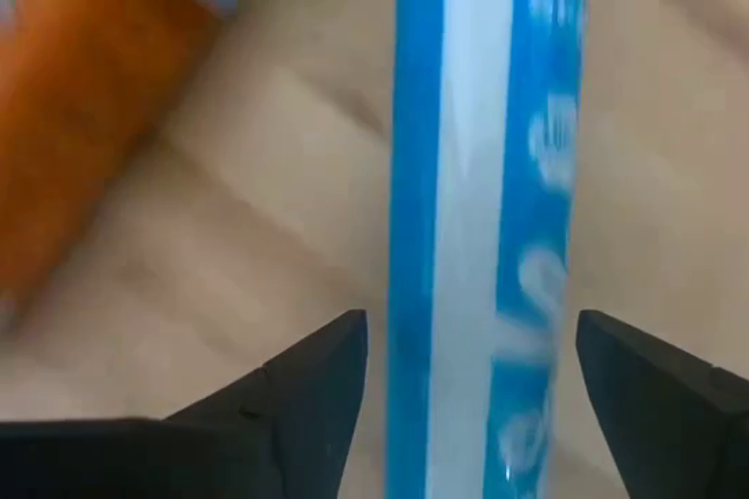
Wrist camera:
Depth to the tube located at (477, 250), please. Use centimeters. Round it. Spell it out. ten centimetres
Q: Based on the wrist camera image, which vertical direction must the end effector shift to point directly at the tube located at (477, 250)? up
